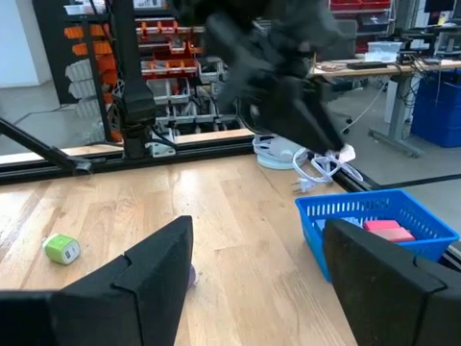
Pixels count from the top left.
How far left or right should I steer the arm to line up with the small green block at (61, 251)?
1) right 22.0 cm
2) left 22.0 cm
2
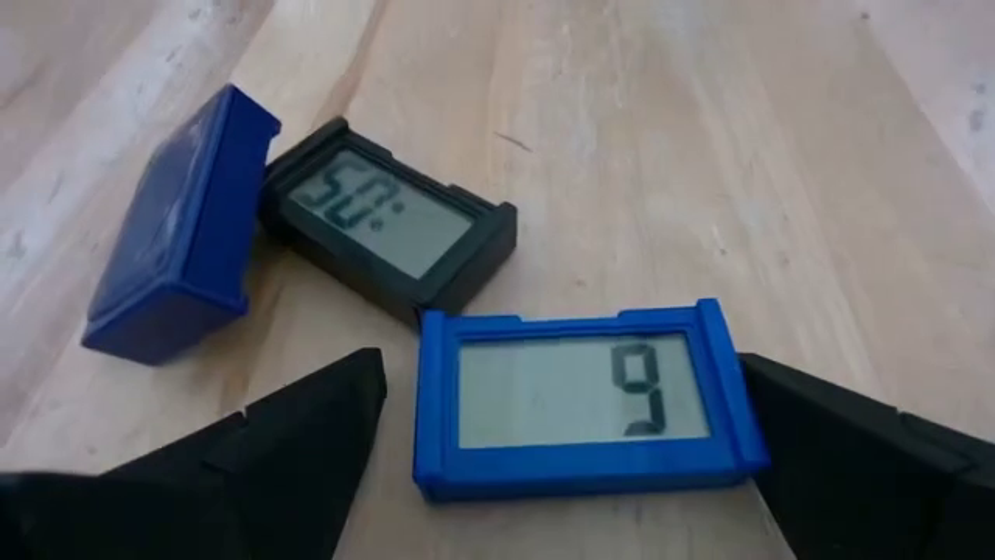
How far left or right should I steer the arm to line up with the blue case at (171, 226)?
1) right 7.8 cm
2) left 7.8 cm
2
